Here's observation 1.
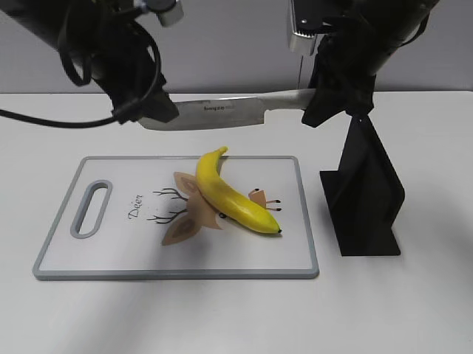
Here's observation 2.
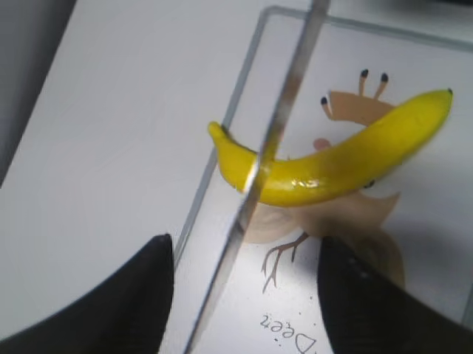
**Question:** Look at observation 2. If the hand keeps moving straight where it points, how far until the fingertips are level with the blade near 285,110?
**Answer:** 0.204 metres

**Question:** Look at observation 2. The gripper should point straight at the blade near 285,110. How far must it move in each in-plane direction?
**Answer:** 0.036 metres right and 0.009 metres up

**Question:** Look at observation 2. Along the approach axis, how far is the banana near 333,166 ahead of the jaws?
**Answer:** 0.140 metres

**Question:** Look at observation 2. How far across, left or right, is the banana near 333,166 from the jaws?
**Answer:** 0.064 metres right

